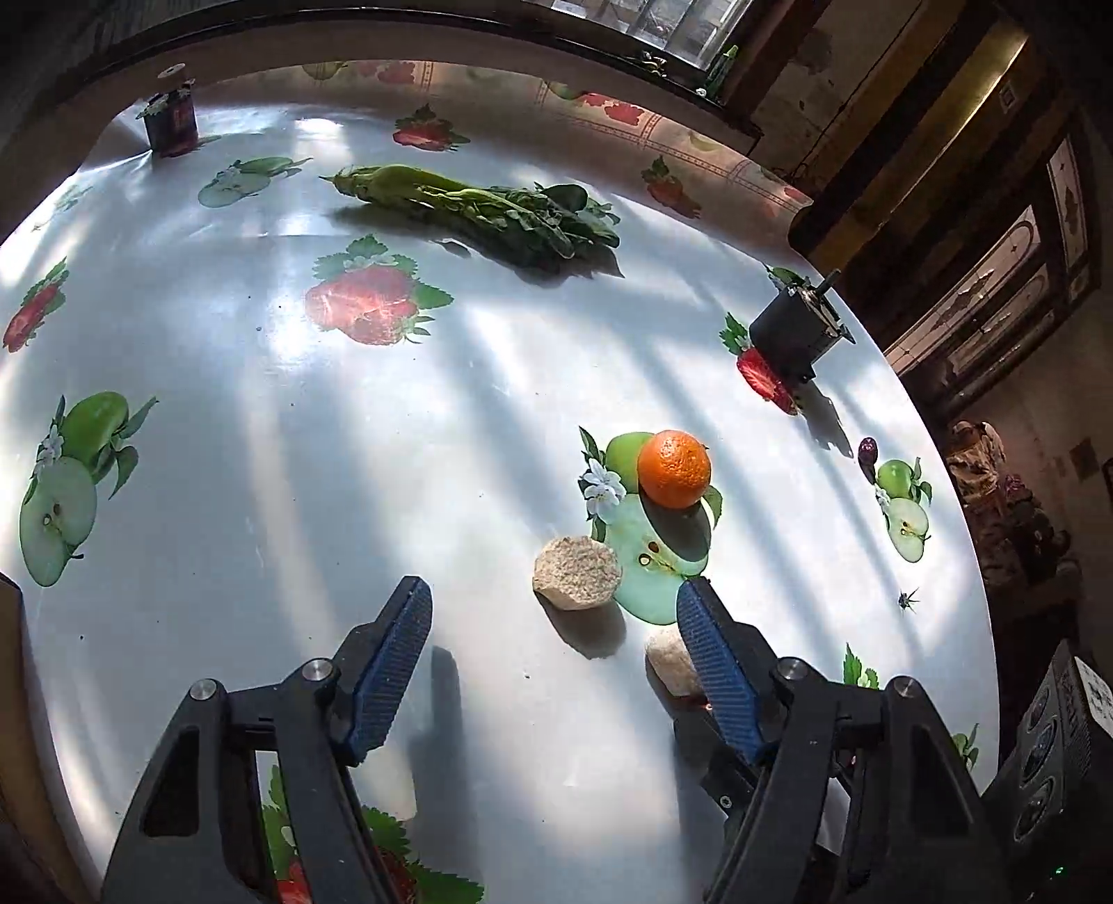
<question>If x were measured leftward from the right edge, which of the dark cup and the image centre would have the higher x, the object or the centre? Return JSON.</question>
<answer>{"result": "the centre"}</answer>
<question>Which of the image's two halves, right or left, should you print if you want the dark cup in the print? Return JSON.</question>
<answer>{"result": "right"}</answer>
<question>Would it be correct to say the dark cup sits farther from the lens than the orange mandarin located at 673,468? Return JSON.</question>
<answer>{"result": "yes"}</answer>
